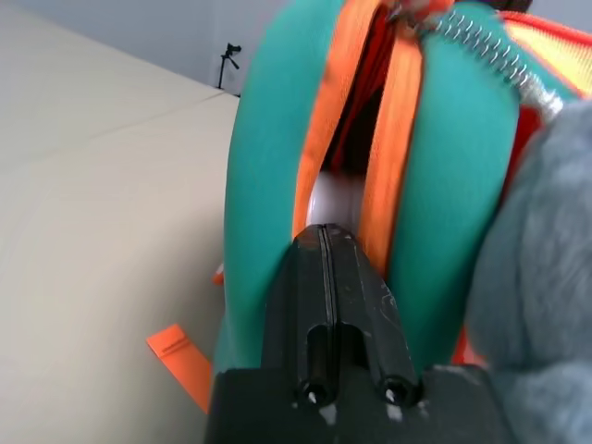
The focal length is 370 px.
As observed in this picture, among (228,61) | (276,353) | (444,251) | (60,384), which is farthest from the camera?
(228,61)

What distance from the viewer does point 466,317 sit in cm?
11.3

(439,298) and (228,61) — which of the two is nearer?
(439,298)

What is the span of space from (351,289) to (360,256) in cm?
1.7

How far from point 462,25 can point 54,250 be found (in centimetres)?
33.1

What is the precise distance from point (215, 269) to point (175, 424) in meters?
0.142

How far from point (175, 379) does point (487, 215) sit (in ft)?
0.744

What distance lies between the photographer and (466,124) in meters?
0.106

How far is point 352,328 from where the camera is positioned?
2.92 inches

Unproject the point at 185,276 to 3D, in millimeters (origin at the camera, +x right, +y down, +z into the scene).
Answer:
(-99, 46, 325)

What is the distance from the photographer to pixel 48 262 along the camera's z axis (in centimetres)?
29.4

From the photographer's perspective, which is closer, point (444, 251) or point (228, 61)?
point (444, 251)

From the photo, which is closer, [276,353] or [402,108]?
[276,353]

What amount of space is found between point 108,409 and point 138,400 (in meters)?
0.017

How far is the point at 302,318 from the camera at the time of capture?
7.7cm

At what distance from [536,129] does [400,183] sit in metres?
0.042

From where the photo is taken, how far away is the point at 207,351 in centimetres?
27.1

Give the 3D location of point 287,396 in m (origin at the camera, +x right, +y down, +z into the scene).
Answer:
(-0.002, 0.029, 0.061)

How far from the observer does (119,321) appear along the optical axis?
272 millimetres

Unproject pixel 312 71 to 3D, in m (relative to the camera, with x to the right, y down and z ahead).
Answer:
(0.005, -0.048, 0.113)

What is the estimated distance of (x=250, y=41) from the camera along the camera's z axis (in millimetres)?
2204

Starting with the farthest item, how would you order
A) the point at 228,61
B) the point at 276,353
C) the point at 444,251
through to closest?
the point at 228,61 > the point at 444,251 > the point at 276,353

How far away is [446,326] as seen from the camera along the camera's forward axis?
112 millimetres
